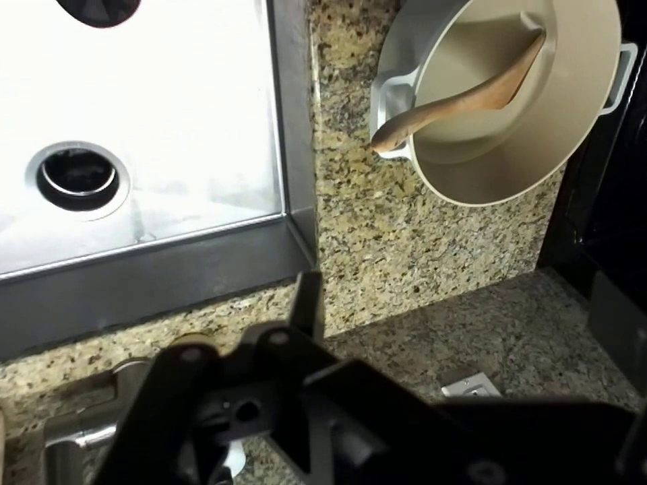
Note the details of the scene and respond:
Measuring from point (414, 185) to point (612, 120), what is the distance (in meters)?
0.279

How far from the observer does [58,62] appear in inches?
21.98

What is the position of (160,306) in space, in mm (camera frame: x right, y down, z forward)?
(-203, 81, 642)

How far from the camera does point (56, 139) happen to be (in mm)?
608

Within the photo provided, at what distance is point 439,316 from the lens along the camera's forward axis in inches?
30.24

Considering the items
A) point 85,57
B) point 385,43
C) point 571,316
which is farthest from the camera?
point 571,316

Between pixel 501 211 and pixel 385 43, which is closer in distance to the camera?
pixel 385 43

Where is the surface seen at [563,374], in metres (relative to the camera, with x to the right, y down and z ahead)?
(0.341, 0.188, 0.673)

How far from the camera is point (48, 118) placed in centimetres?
59.1

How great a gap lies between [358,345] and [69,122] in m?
0.469

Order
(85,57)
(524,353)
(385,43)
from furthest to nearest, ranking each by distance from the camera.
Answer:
(524,353), (85,57), (385,43)

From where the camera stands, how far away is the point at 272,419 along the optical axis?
0.389ft

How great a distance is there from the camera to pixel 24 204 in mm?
642

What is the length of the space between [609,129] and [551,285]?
0.287m

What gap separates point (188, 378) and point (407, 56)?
1.332 feet

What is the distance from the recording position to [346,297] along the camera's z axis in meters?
0.707

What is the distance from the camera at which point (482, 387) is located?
26.06 inches

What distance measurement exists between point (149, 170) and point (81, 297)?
184mm

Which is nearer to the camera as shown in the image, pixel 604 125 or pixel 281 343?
pixel 281 343

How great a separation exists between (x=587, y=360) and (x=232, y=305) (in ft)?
1.680

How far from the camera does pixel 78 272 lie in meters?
0.699

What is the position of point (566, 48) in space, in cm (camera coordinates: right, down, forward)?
(27.2, -21.7, 53.1)

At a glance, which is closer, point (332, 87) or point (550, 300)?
point (332, 87)
